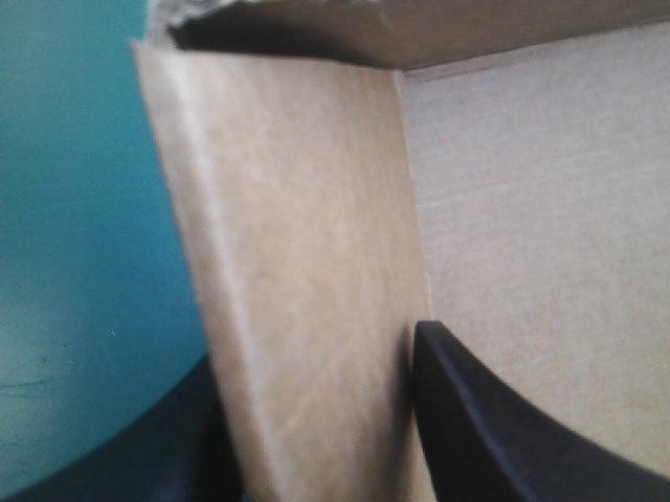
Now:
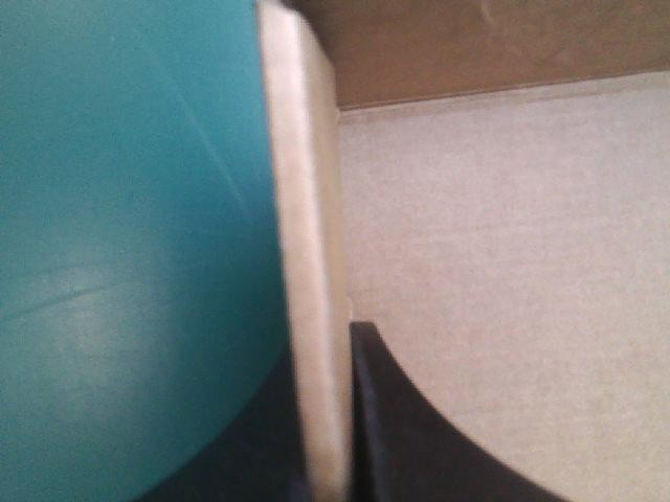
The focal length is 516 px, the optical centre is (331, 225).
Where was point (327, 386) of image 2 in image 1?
moved
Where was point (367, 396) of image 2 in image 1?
on the gripper
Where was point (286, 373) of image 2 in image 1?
on the gripper
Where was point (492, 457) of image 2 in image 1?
on the gripper
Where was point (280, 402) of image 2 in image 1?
on the gripper
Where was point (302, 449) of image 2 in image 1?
on the gripper
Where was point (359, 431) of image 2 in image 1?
on the gripper
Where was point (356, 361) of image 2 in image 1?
on the gripper
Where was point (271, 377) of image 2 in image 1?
on the gripper
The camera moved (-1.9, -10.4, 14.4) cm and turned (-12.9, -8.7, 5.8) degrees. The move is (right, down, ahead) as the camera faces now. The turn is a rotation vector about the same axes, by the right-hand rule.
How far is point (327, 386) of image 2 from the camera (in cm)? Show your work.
Same point in image 1: it moved, so can't triangulate
Depth by eye ≈ 7.4 cm
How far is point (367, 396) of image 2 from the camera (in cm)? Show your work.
Same point in image 1: it moves with the camera, so can't triangulate
Depth by eye ≈ 8.5 cm
